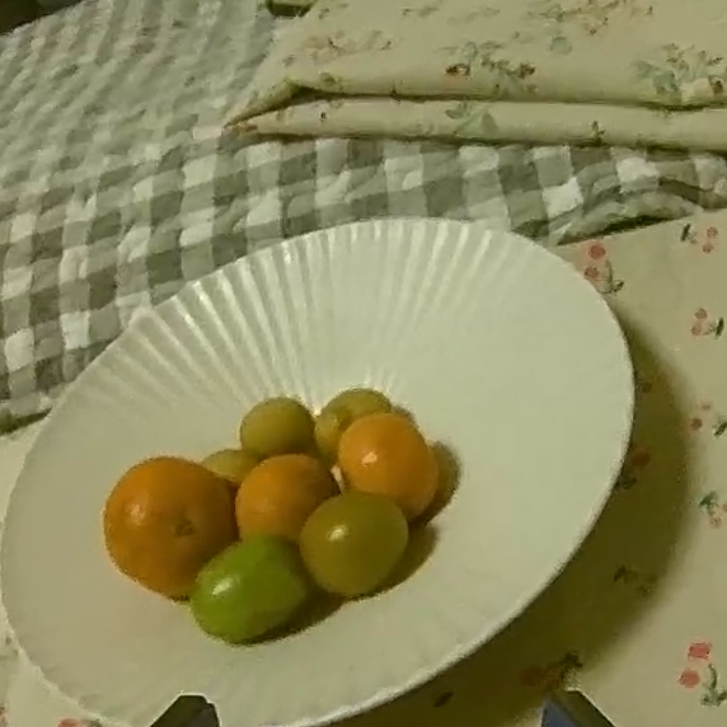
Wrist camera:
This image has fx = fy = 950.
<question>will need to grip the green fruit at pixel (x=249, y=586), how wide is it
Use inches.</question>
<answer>Measured across, the green fruit at pixel (x=249, y=586) comes to 1.4 inches.</answer>
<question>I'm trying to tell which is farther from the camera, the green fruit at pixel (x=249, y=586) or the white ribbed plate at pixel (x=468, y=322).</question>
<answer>For the green fruit at pixel (x=249, y=586) versus the white ribbed plate at pixel (x=468, y=322), the deeper object is the white ribbed plate.</answer>
